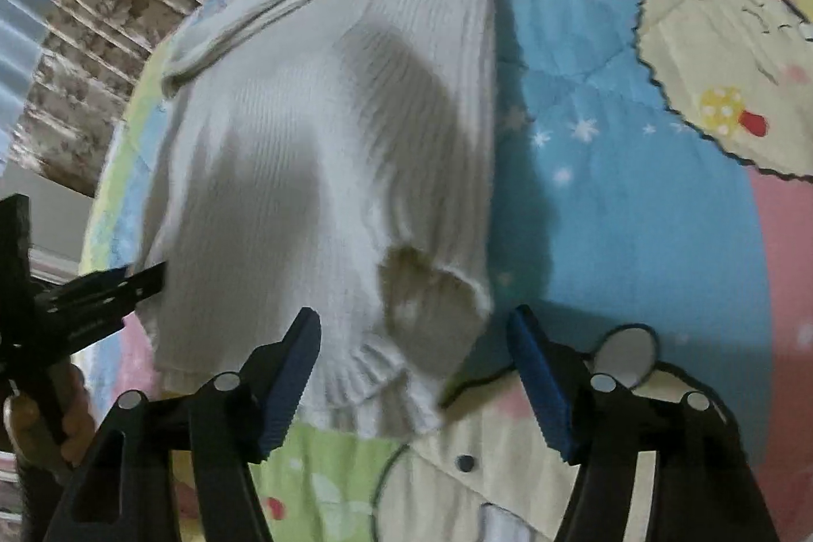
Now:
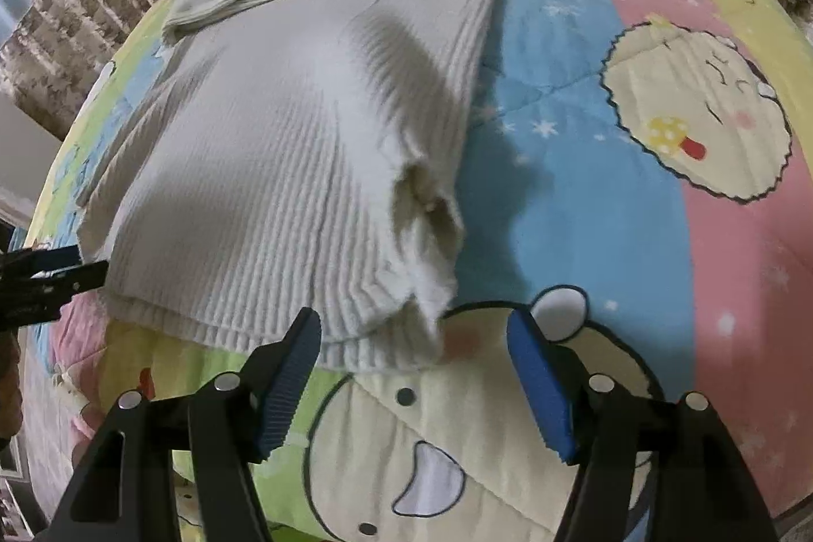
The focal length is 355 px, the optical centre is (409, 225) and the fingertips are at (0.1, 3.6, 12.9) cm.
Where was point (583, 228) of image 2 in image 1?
[643, 250]
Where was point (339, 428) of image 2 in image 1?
[402, 495]
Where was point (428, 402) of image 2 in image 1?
[491, 465]
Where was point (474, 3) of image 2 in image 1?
out of view
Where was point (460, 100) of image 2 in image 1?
[480, 110]
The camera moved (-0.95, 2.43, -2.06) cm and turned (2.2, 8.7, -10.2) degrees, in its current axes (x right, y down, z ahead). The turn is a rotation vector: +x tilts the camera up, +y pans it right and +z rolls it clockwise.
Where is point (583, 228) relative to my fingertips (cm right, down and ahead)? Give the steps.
Match in image 1: (643, 250)
Lens distortion: too large to triangulate
Depth by eye ≈ 13.3 cm
Right of the camera ≈ 7.1 cm
Down from the camera ≈ 0.1 cm
Offset = (right, down, depth) − fingertips = (7.1, 0.1, 13.3) − (0.1, 3.6, 12.9) = (7.0, -3.5, 0.4) cm
Would the fingertips close on that exact spot? no
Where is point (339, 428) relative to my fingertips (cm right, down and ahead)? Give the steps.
Match in image 1: (402, 495)
Lens distortion: too large to triangulate
Depth by eye ≈ 12.0 cm
Right of the camera ≈ -2.7 cm
Down from the camera ≈ 7.9 cm
Offset = (right, down, depth) − fingertips = (-2.7, 7.9, 12.0) − (0.1, 3.6, 12.9) = (-2.8, 4.3, -0.9) cm
Would the fingertips close on that exact spot? no
